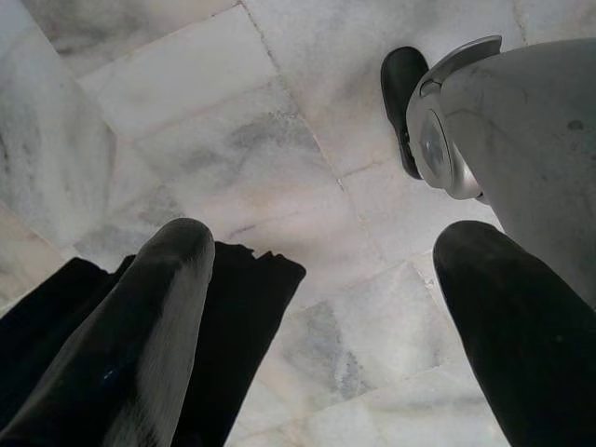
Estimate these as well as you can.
Query: How far off is the surface at (24, 72) from whoever took this picture in inches? Number only.
Result: 22.8
Query: How far off is the surface at (361, 295) from whoever took this picture in inches? Number only.
Result: 26.2
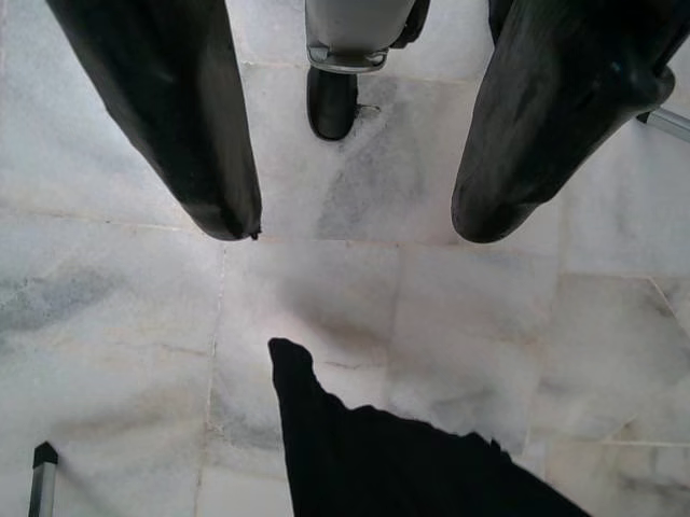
Query: How far off is the surface at (337, 305) from whoever took this picture in inches? Number only.
Result: 25.6
Query: How far off is the surface at (343, 330) from whoever took this picture in inches? Number only.
Result: 25.9
